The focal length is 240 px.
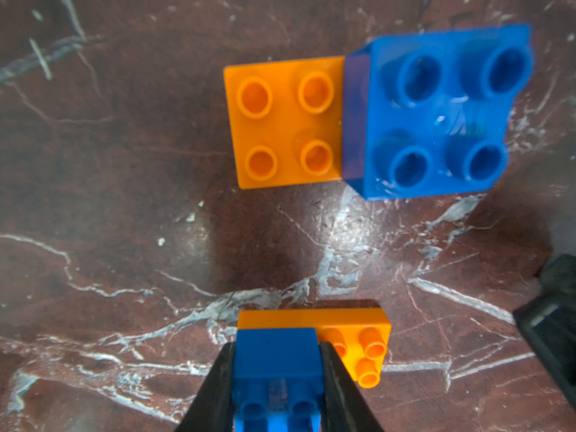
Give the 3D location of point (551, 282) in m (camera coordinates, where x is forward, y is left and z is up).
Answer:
(0.104, -0.107, -0.026)

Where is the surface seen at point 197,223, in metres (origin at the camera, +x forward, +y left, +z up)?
(0.087, 0.034, -0.003)

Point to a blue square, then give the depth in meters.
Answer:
(433, 112), 0.051 meters

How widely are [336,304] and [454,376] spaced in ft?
0.269

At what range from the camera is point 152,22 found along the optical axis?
0.212ft

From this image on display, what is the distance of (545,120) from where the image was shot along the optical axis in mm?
85

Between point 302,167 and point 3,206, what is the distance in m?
0.104

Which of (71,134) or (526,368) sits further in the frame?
(526,368)

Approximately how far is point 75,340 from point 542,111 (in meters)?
0.198

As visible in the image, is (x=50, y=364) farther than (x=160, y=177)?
Yes

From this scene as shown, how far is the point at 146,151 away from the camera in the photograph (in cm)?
7.7

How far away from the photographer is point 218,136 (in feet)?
0.253

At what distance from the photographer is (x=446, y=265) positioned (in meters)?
0.103

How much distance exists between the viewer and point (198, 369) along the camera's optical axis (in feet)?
0.376

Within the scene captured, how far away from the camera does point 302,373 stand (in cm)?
8.0

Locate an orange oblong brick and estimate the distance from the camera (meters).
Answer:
(353,336), 0.100 meters

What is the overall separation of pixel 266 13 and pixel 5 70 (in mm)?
77

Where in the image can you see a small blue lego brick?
(277,369)

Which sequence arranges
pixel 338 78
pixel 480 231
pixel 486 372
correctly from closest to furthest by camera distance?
pixel 338 78, pixel 480 231, pixel 486 372

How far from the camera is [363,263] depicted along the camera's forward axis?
10.0 centimetres
